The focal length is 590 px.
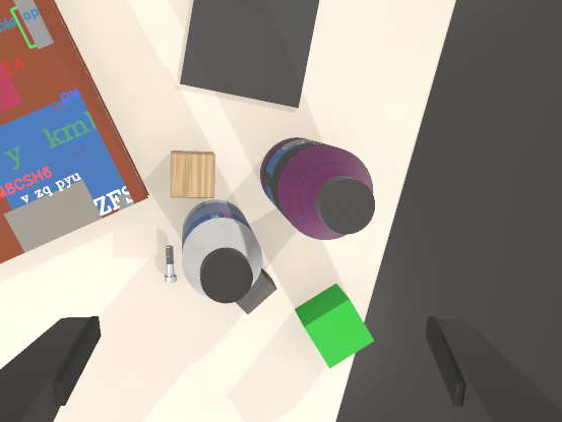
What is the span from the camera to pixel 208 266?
33.5 centimetres

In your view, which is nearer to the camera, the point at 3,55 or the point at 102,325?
the point at 3,55

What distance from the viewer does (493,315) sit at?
1.574m

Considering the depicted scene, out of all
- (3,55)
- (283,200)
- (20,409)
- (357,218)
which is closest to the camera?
(20,409)

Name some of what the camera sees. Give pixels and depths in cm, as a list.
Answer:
- block (333, 325): 44.6 cm
- bolt (170, 264): 45.2 cm
- bottle (318, 187): 33.1 cm
- tile (251, 36): 43.7 cm
- cube (192, 174): 41.9 cm
- book (33, 128): 41.1 cm

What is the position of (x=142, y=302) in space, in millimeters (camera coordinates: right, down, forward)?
(-108, 71, 461)

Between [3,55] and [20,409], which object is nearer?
[20,409]

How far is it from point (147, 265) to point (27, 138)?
12.6 centimetres

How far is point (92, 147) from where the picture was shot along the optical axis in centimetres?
42.0

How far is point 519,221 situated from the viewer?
5.044ft

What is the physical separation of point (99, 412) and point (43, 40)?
0.934ft

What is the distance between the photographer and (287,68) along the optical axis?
1.460 ft

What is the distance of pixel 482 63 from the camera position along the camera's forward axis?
1447 mm

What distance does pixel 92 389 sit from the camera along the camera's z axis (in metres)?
0.467

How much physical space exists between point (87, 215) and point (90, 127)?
6.3cm

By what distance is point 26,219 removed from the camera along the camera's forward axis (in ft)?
1.381

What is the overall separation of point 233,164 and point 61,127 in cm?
12.5

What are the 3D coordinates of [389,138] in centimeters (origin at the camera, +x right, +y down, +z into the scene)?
(8.6, -5.7, 46.9)
